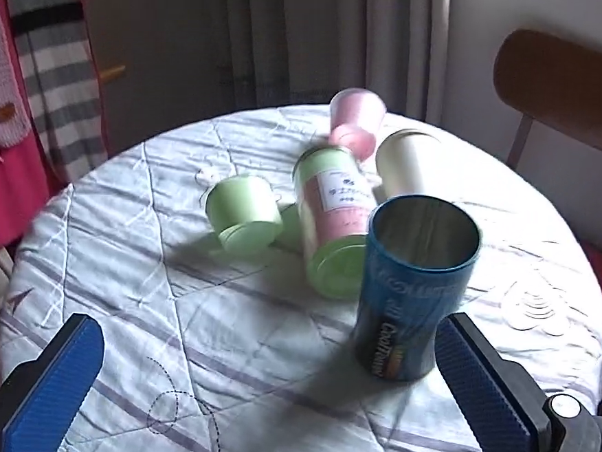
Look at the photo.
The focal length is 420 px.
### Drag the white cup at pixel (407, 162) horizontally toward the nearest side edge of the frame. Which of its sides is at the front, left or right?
right

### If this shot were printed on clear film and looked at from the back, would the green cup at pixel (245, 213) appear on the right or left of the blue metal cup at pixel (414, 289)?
right

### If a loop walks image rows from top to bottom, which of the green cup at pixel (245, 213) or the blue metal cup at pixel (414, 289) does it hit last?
the blue metal cup

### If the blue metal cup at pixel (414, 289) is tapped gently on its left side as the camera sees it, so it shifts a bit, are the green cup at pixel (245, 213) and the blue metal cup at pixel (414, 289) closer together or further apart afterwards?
further apart

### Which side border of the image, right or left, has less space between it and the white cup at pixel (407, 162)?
right

